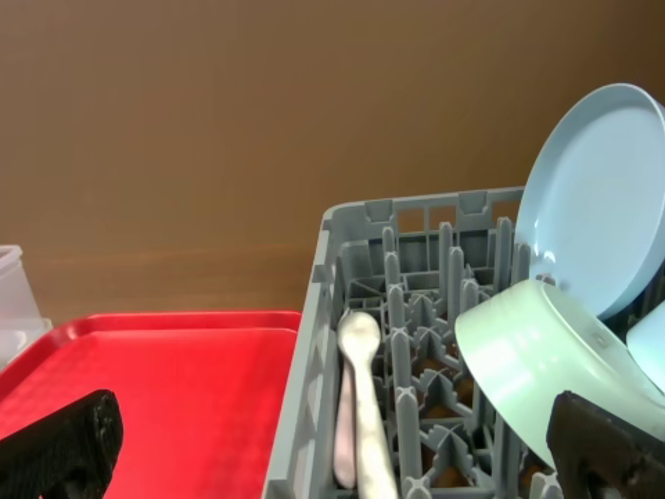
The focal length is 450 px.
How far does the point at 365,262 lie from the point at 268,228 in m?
0.204

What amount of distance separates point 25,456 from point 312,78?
529 millimetres

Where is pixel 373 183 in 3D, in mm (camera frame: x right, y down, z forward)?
(54, -86, 589)

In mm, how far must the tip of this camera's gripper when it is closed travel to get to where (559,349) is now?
160

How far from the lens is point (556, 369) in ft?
0.689

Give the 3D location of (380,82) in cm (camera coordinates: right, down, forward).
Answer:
(5.7, -19.8, 53.2)

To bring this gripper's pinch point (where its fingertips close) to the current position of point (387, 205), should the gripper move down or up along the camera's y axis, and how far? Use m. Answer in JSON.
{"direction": "up", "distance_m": 0.078}

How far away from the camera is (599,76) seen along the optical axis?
505mm

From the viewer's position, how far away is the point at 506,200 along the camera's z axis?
441 mm

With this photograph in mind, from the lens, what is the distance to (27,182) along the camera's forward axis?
0.649m

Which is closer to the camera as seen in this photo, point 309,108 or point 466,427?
point 466,427

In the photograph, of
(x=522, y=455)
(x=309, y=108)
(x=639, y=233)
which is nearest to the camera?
(x=522, y=455)

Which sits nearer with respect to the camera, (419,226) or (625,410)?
(625,410)

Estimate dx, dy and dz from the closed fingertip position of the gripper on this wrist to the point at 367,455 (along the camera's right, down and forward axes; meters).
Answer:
(0.021, 0.089, 0.175)

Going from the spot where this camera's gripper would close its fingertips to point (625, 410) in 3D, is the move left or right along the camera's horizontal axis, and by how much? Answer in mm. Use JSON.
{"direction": "right", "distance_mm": 134}

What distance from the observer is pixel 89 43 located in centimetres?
55.2

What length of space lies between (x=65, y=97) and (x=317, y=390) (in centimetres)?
54.5

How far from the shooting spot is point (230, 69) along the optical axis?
0.545m

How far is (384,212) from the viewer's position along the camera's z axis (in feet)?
1.489

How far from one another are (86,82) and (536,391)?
616 mm

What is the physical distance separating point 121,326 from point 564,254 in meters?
0.441

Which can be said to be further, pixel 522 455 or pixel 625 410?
pixel 522 455

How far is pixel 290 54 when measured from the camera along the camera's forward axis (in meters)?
0.530

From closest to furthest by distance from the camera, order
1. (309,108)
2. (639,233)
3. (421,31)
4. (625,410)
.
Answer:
(625,410) → (639,233) → (421,31) → (309,108)

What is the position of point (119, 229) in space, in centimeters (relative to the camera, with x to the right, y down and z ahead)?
(-31.6, -3.0, 66.7)

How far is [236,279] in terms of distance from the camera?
22.10 inches

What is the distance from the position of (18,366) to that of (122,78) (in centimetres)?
35.8
